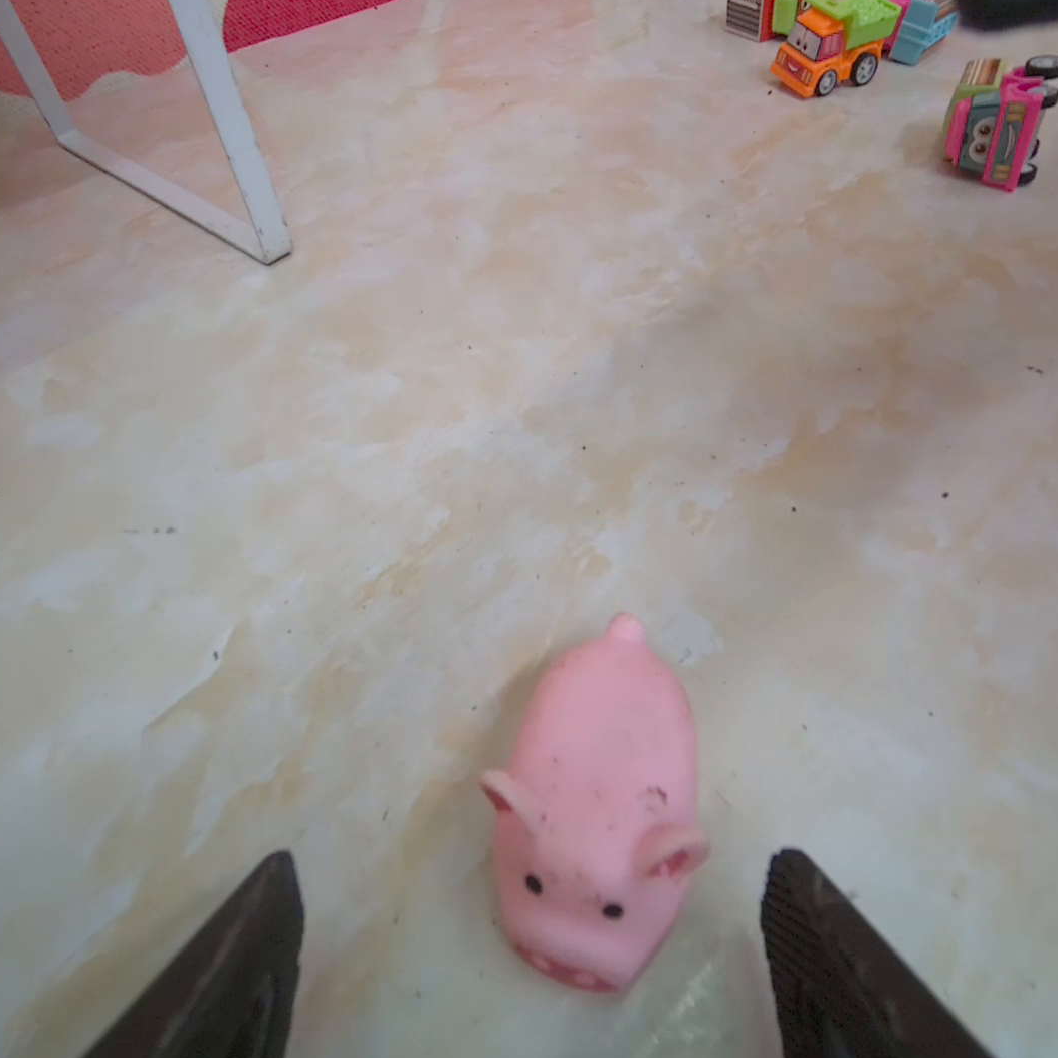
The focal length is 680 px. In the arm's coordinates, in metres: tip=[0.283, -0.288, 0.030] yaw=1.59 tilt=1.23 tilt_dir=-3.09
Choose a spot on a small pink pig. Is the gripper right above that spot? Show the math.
Small pink pig: pixel (599, 815)
Spot straight below the gripper: (529, 883)
Error right in the image ≈ 0.010 m
Error up in the image ≈ 0.008 m
Image right, in the arm's axes = (cos(yaw), sin(yaw)) = (cos(1.59), sin(1.59)) = (-0.019, 1.000)
Image up, in the arm's axes = (-sin(yaw), cos(yaw)) = (-1.000, -0.019)
Move = error right × image right + error up × image up = 0.010 × (-0.019, 1.000) + 0.008 × (-1.000, -0.019) = (-0.008, 0.010) m
Target = tip + move = (0.283, -0.288) + (-0.008, 0.010) = (0.275, -0.278) m
Distance to move = √((-0.008)² + 0.010²) = 0.013 m
Lined up (within 0.02 m)? 0.013 < 0.02, so yes
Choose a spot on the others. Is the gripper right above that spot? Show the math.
Others: pixel (828, 52)
Spot straight below the gripper: (529, 883)
Error right in the image ≈ 0.139 m
Error up in the image ≈ 0.317 m
Image right, in the arm's axes = (cos(yaw), sin(yaw)) = (cos(1.59), sin(1.59)) = (-0.019, 1.000)
Image up, in the arm's axes = (-sin(yaw), cos(yaw)) = (-1.000, -0.019)
Move = error right × image right + error up × image up = 0.139 × (-0.019, 1.000) + 0.317 × (-1.000, -0.019) = (-0.320, 0.133) m
Target = tip + move = (0.283, -0.288) + (-0.320, 0.133) = (-0.037, -0.155) m
Distance to move = √((-0.320)² + 0.133²) = 0.347 m
Lined up (within 0.02 m)? 0.347 ≥ 0.02, so no
